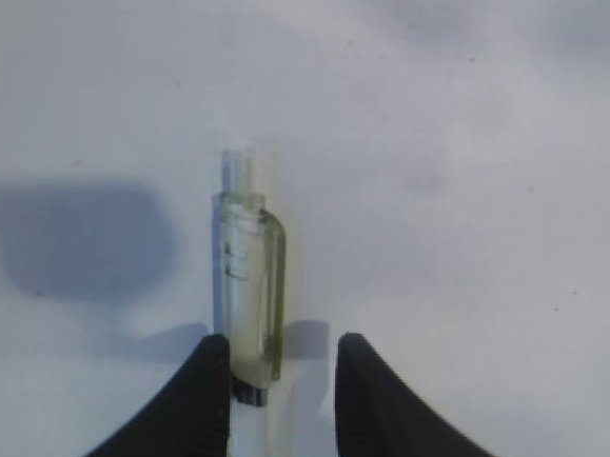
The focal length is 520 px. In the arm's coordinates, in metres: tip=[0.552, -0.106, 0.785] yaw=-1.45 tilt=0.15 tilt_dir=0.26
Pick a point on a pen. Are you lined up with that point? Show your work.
Pen: pixel (248, 295)
Spot straight below the gripper: (283, 356)
Gap right in the picture ≈ -0.008 m
Gap up in the picture ≈ 0.017 m
Picture right, in the arm's axes = (cos(yaw), sin(yaw)) = (cos(-1.45), sin(-1.45)) = (0.121, -0.993)
Picture up, in the arm's axes = (-sin(yaw), cos(yaw)) = (0.993, 0.121)
Move = gap right × picture right + gap up × picture up = -0.008 × (0.121, -0.993) + 0.017 × (0.993, 0.121) = (0.016, 0.010) m
Target = tip + move = (0.552, -0.106) + (0.016, 0.010) = (0.568, -0.096) m
Distance to move = √(0.016² + 0.010²) = 0.019 m
Lined up (within 0.02 m)? 0.019 < 0.02, so yes
